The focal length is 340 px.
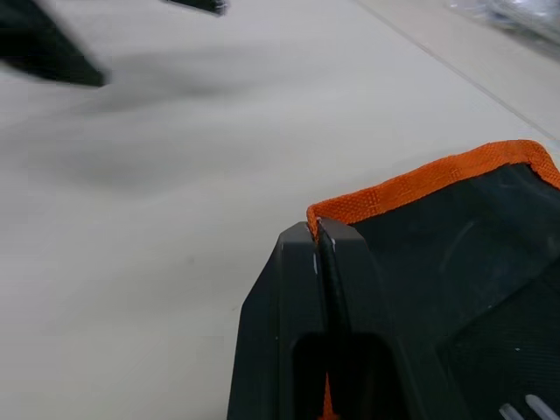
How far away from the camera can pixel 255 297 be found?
66mm

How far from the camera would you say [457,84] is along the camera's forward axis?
0.246 m

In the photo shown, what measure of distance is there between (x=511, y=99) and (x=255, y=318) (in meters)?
0.260

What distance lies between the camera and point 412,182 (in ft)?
0.439

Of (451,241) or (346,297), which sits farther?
(451,241)

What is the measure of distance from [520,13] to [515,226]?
270mm

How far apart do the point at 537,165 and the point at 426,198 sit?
0.077 metres

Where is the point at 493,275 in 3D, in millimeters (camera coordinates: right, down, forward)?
(78, 26, 124)

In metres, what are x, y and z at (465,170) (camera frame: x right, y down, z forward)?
(0.083, -0.016, 0.151)

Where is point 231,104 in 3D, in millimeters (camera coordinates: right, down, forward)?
(-28, -58, 196)

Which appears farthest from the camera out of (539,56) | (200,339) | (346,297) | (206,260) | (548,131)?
(539,56)

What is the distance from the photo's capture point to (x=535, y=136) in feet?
0.624

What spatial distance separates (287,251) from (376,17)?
0.326 m

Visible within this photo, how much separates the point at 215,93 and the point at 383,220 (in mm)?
130

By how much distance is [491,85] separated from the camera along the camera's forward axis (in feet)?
0.823

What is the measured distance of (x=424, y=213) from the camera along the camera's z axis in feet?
0.430

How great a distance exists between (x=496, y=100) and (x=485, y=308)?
0.582 ft

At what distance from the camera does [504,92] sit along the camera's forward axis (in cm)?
24.5

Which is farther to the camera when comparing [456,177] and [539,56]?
[539,56]

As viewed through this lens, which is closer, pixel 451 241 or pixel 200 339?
pixel 200 339

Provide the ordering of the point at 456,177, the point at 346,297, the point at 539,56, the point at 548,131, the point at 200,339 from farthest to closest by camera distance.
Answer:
the point at 539,56 > the point at 548,131 > the point at 456,177 > the point at 200,339 > the point at 346,297

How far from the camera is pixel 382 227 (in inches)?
4.83

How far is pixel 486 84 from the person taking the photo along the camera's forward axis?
0.251 metres
